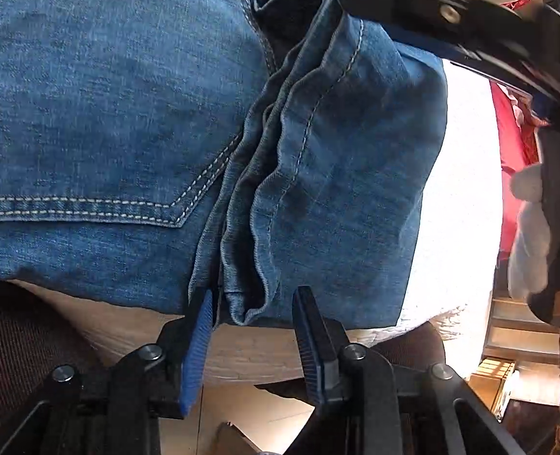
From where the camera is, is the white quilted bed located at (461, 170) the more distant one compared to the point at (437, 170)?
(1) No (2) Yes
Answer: (2) Yes
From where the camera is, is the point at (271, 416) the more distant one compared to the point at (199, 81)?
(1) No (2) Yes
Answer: (2) Yes
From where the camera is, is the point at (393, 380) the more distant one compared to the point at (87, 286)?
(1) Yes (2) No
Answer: (2) No
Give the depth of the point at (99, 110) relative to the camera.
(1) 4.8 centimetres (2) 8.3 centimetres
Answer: (2) 8.3 centimetres
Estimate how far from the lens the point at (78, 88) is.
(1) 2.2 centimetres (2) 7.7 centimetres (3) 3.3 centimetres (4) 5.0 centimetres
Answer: (2) 7.7 centimetres
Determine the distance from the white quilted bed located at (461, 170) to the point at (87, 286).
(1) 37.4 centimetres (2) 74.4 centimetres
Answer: (1) 37.4 centimetres
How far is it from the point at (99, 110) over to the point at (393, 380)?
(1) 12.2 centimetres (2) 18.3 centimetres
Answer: (1) 12.2 centimetres
